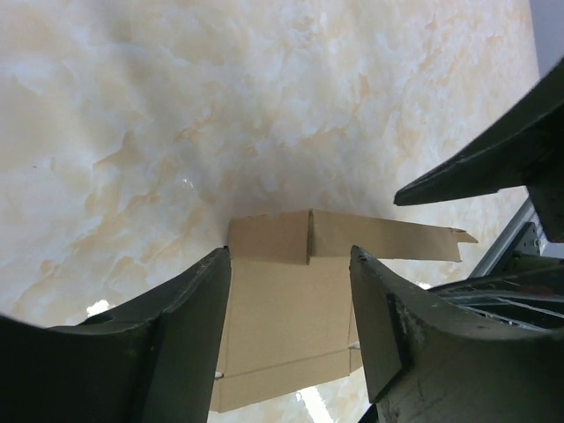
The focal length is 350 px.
What's the range from the camera to point (x=368, y=197) in mm? Roughly is fine. Tell me briefly.
=> Depth: 318 millimetres.
Depth order question: does point (x=227, y=400) come after point (x=355, y=394) going away from the camera?
=> No.
Tell me how far into the scene point (x=144, y=290) sits, measured from the camera. (in mm) Roughly is fine. Answer in a sentence.
=> I'd say 202 millimetres.
How do point (x=338, y=218) and point (x=447, y=260) compare, which is closer to the camera? Tell me briefly.
=> Going with point (x=338, y=218).
So how far away from us is point (x=244, y=108) in this picture in mm? Roughly is fine. Answer in a sentence.
=> The camera is 237 millimetres from point (x=244, y=108).
Find the distance between point (x=338, y=218) and point (x=355, y=394). (in mm) Roughly is fine. Tell me briefly.
=> Around 221 millimetres.
